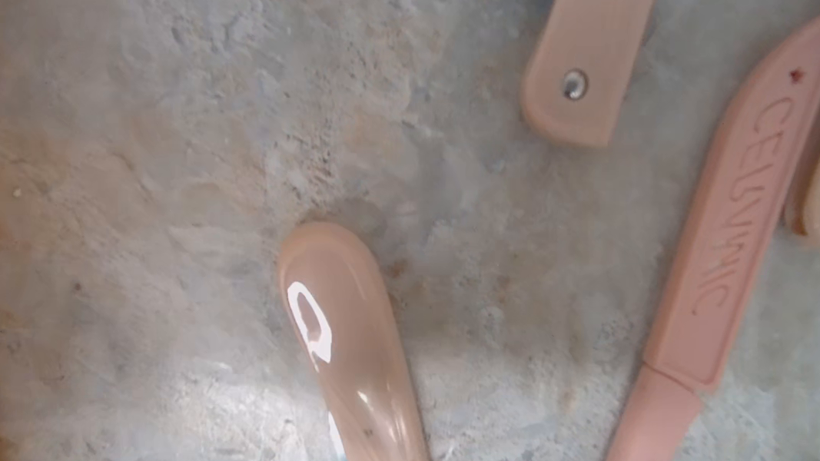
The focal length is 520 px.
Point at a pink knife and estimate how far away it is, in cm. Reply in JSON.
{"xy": [763, 131], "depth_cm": 12.0}
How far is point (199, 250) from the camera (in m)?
0.123
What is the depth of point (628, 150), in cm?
12.4
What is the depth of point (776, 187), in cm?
12.4
